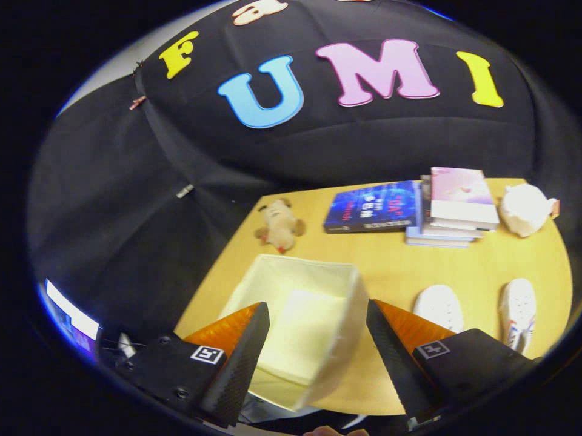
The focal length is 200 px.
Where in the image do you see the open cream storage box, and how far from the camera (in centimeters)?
(304, 315), 39.2 centimeters

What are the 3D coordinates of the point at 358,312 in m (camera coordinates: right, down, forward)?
(0.100, 0.168, 0.260)

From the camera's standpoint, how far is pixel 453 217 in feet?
1.047

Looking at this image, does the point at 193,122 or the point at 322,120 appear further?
the point at 193,122

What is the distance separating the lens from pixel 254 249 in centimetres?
70.1

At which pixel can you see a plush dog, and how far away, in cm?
(279, 226), 62.5 cm

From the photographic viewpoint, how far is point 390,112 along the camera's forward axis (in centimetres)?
54.2

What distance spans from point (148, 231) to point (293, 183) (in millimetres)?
765

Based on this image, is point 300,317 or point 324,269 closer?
point 324,269

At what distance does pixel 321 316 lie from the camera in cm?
37.3

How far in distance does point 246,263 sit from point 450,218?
61.7 centimetres

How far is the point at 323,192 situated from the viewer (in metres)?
0.813

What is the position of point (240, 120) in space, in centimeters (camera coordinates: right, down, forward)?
(-23.3, -48.0, 74.9)

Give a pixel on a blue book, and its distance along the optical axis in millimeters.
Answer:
[373, 206], 512 millimeters

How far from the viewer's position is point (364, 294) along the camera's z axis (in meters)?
0.288

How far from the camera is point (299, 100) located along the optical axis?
0.619 meters

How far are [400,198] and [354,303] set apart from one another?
373 millimetres

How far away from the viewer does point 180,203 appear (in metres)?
0.963

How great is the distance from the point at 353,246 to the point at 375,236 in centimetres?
6.9

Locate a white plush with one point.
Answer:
[525, 209]

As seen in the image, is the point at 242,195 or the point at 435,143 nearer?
the point at 435,143
